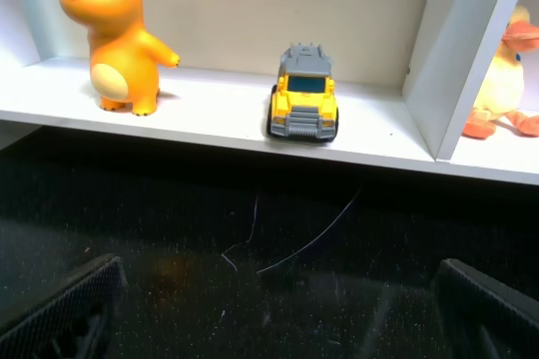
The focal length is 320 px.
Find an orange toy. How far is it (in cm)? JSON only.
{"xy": [128, 51], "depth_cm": 30.0}
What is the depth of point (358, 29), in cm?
41.1
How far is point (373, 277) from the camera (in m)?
0.29
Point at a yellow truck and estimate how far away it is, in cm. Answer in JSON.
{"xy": [302, 116], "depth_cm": 26.8}
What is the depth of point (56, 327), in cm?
6.9
